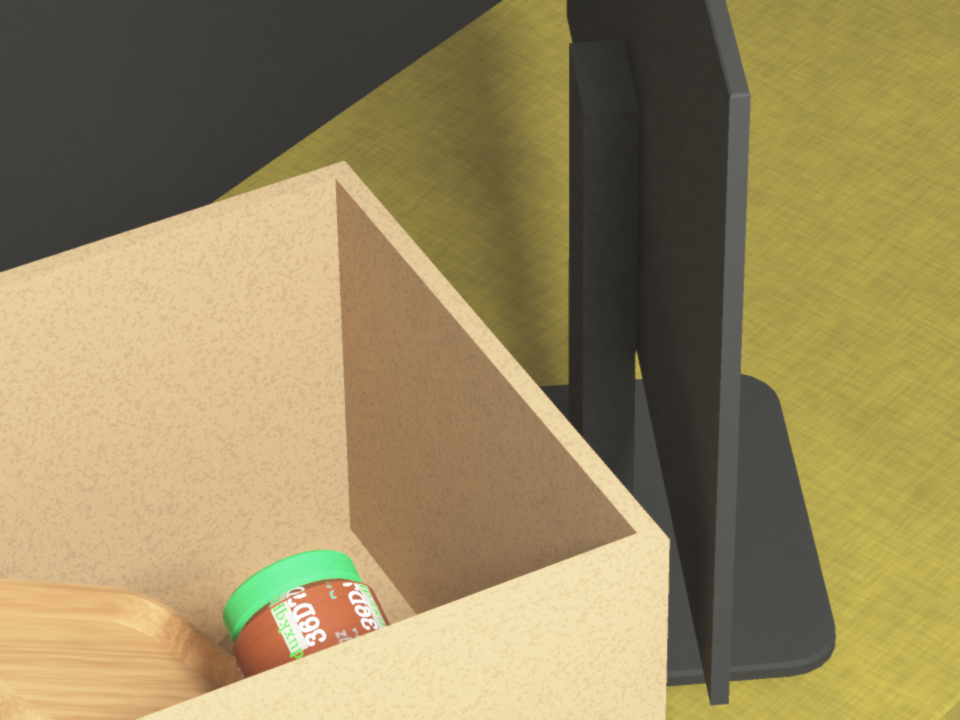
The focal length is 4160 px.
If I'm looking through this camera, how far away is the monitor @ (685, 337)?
1.76 m
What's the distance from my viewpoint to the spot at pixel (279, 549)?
2.04 m
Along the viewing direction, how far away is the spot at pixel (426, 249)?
2.23 m
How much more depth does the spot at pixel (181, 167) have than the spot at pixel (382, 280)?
0.81 m
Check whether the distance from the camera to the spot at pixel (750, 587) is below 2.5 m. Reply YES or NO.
YES
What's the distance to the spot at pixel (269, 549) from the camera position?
2.04 m
